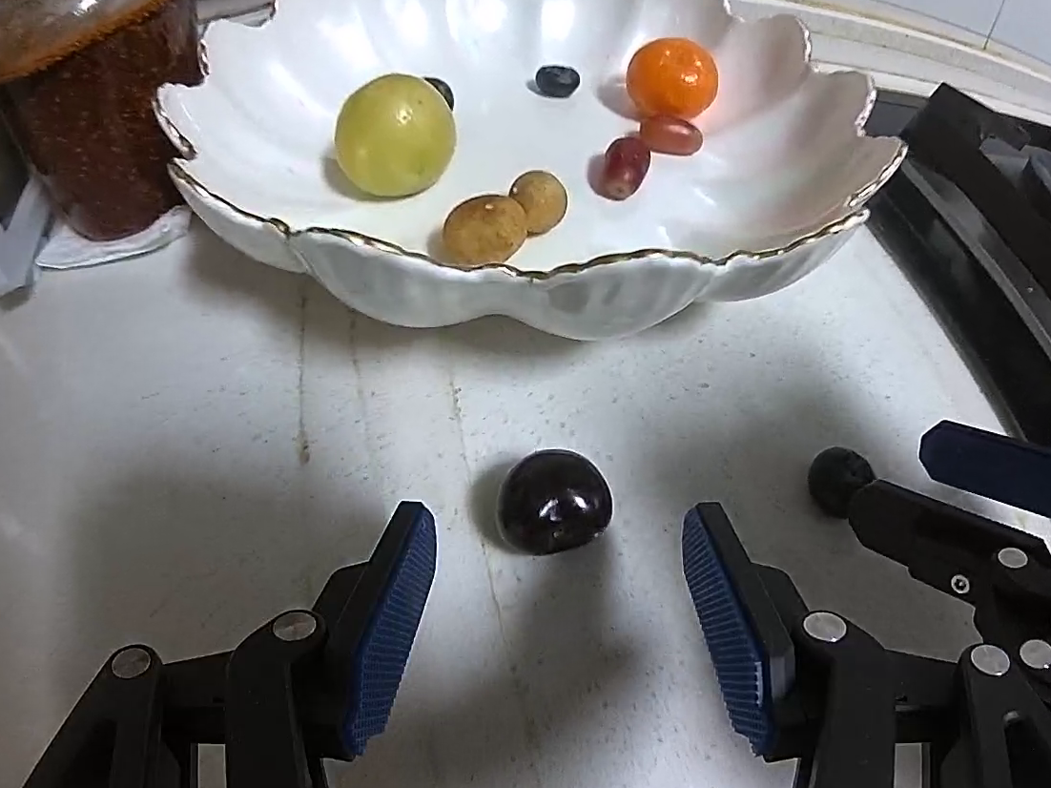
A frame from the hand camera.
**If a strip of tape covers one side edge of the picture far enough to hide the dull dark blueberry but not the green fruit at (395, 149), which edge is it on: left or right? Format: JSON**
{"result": "right"}

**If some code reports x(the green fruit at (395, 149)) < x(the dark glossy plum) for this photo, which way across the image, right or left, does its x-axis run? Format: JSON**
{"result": "right"}

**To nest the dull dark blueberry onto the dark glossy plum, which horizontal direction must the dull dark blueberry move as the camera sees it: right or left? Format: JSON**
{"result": "left"}

